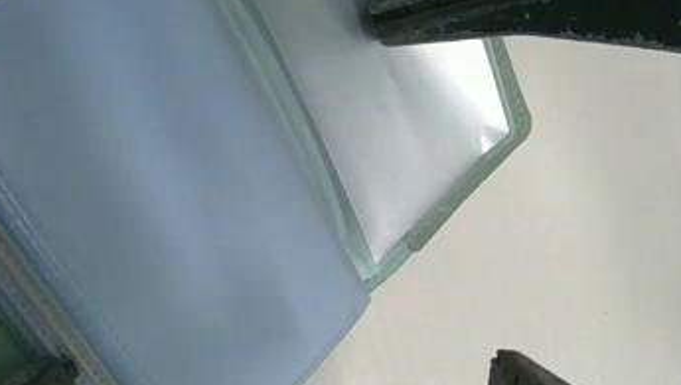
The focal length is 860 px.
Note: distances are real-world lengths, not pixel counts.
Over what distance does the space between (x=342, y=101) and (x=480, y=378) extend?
0.305ft

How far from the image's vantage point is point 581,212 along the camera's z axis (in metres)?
0.27

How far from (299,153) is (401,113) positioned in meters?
0.04

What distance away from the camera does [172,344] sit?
0.16 m

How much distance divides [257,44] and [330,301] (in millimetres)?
55

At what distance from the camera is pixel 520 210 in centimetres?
24.9

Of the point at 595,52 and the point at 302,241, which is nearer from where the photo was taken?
the point at 302,241

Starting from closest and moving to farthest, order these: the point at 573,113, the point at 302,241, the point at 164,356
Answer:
the point at 164,356
the point at 302,241
the point at 573,113

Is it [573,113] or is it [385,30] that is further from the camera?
[573,113]

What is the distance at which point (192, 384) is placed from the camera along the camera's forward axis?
159 mm

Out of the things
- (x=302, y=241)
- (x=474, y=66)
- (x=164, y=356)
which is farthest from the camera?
(x=474, y=66)

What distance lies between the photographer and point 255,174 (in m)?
0.17

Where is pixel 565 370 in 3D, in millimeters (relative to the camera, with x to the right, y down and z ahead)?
(70, 56, 267)

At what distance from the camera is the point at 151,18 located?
155mm

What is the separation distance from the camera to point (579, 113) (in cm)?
26.7

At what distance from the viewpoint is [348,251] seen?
19.2 cm

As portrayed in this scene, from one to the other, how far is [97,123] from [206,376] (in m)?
0.05

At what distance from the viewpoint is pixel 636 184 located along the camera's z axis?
0.953 feet

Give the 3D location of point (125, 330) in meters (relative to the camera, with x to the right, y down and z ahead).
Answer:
(-0.039, 0.025, 0.150)

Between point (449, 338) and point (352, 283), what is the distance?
5.3 cm

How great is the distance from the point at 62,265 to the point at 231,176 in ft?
0.12

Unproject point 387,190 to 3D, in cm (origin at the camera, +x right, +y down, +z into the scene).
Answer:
(1.1, 0.0, 20.3)

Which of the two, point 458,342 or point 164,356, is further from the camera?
point 458,342
